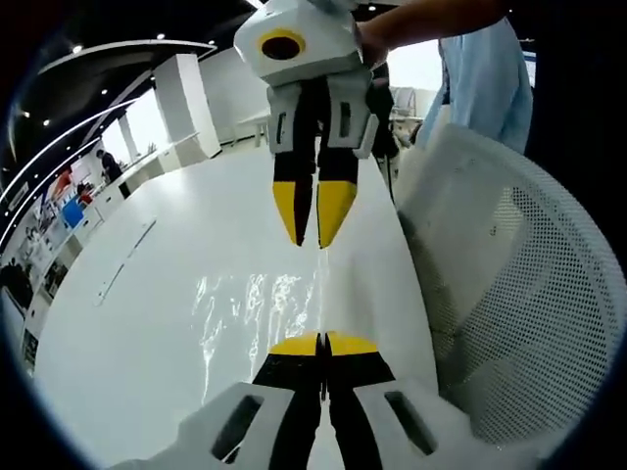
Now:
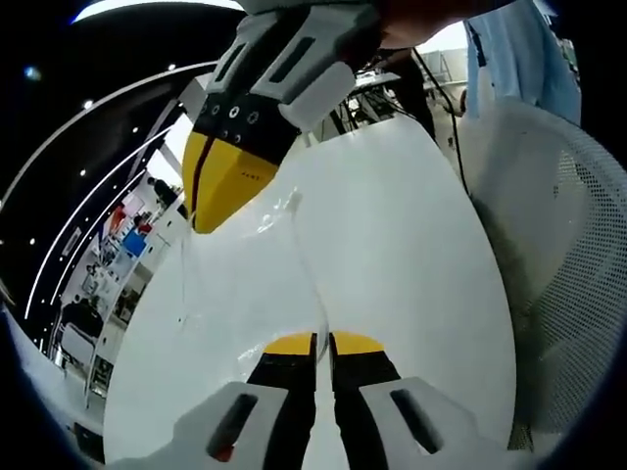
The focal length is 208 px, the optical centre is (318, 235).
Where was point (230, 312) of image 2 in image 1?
[146, 290]
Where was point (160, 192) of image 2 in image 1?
[106, 165]
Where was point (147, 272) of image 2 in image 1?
[78, 246]
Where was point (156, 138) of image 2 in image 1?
[119, 107]
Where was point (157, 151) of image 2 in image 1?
[116, 121]
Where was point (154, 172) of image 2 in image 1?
[106, 143]
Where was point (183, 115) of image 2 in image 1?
[151, 89]
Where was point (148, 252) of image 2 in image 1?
[83, 225]
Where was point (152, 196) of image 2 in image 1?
[98, 167]
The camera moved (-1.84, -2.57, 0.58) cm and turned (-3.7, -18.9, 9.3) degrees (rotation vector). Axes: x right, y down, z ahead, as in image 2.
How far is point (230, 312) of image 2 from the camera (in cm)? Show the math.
Same point in image 1: (146, 290)
Lens distortion: too large to triangulate
Depth by eye ~ 32.9 cm
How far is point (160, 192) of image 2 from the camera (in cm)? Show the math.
Same point in image 1: (106, 165)
Lens distortion: too large to triangulate
Depth by eye ~ 340.0 cm
